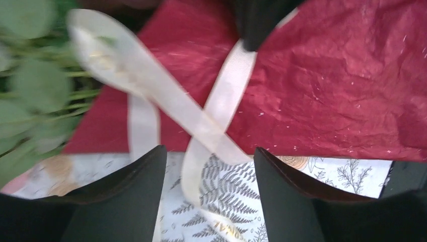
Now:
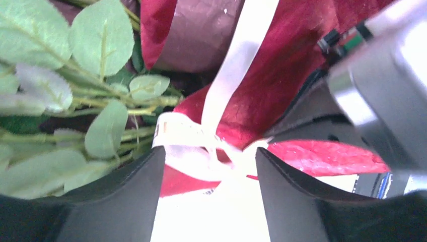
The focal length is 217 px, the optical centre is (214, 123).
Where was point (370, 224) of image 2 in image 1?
on the gripper
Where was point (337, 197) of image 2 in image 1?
on the gripper
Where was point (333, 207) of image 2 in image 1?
on the gripper
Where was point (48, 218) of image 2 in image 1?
on the gripper
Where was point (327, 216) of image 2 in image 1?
on the gripper
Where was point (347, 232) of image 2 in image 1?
on the gripper
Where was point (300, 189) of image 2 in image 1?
on the gripper
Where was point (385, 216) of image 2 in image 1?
on the gripper
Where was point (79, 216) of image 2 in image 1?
on the gripper
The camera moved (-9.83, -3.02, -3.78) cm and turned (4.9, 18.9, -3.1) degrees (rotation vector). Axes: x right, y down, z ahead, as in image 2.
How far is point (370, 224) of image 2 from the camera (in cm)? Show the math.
Match in image 1: it moves with the camera, so can't triangulate
Estimated depth ≈ 4.6 cm
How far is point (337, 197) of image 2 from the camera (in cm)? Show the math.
Match in image 1: it moves with the camera, so can't triangulate
Estimated depth ≈ 6.6 cm
